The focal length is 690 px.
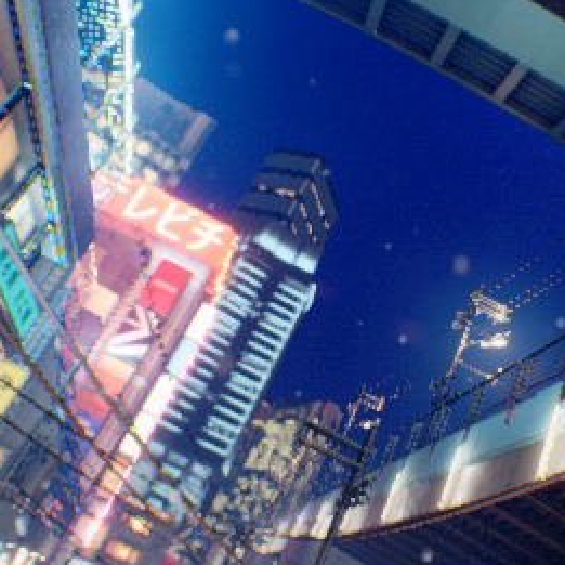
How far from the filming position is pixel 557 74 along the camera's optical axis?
21.9m

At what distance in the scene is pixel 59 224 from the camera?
1879 cm

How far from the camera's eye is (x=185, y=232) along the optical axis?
195ft

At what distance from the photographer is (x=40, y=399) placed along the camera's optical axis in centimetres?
3131

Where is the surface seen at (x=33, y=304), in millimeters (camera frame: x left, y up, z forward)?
(6549, -650, 19575)

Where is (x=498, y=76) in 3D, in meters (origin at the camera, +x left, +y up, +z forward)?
(-8.16, 7.57, 25.22)

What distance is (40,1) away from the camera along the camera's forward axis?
12.4 meters

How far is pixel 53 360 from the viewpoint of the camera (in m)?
32.1

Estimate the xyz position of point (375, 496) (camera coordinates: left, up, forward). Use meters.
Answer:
(-3.59, -8.02, 25.20)

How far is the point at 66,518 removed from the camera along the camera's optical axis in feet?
150

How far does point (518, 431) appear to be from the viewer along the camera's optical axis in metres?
16.0

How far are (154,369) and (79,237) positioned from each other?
3544 cm

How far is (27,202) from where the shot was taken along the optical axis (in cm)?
1771
